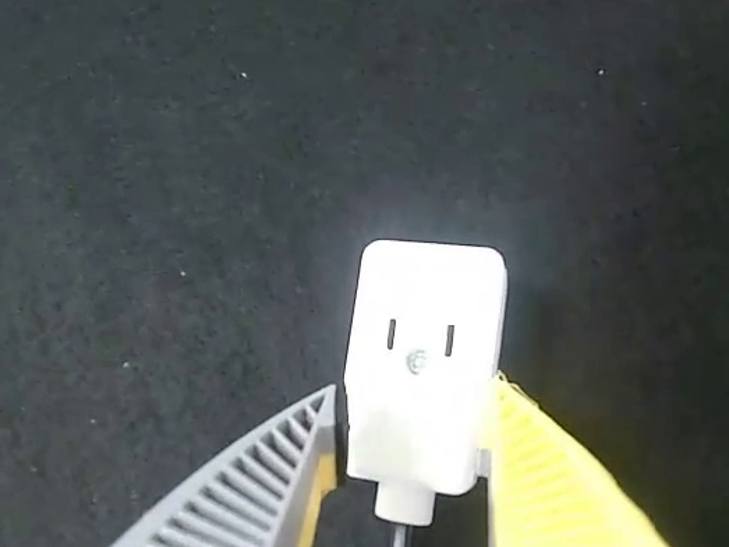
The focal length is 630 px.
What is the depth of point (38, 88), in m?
0.19
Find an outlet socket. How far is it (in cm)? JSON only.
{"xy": [421, 328], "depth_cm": 12.7}
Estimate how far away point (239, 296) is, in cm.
16.7
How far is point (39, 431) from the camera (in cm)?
16.7
